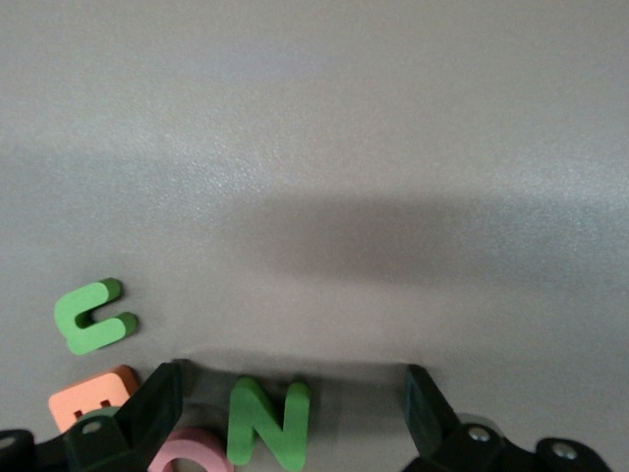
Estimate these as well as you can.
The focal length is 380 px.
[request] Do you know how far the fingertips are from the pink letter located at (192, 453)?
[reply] 47 mm
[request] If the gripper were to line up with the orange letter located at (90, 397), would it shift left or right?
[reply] left
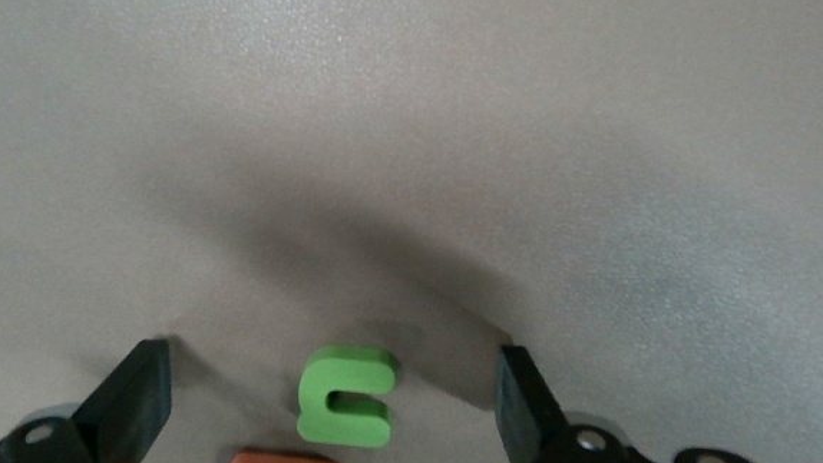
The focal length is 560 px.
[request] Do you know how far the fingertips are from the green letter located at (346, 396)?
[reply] 17 mm
